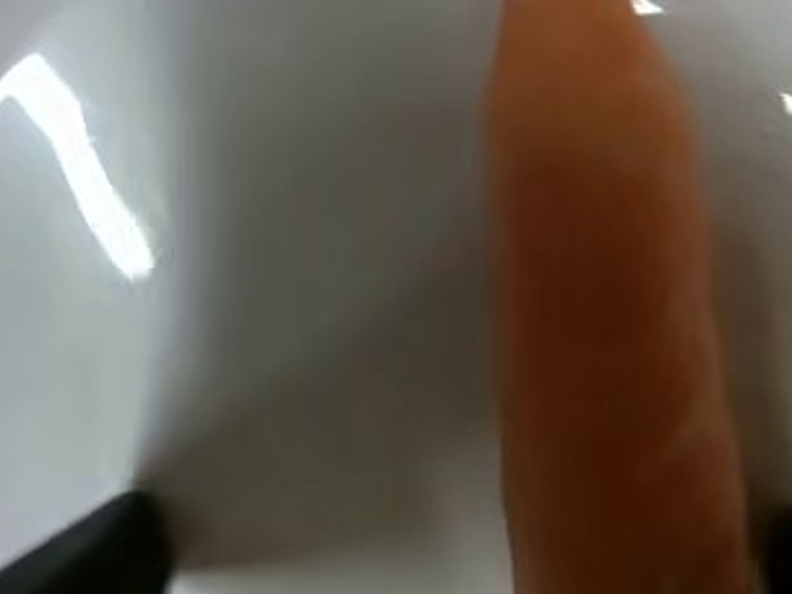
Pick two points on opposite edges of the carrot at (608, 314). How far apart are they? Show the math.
Actual size: about 2.0 cm
Edge pixels: (498, 327), (713, 303)
Size in the image = sqrt((713 - 498)^2 + (327 - 303)^2) = 216 px
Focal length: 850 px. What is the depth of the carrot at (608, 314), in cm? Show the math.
Distance from the camera = focal length * actual size / size in the image = 850 * 2.0 / 216 = 7.9 cm
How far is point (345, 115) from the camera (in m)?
0.08
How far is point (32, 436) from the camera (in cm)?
9.1
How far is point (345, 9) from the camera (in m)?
0.07
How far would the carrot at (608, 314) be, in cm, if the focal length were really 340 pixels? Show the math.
Distance from the camera = focal length * actual size / size in the image = 340 * 2.0 / 216 = 3.1 cm
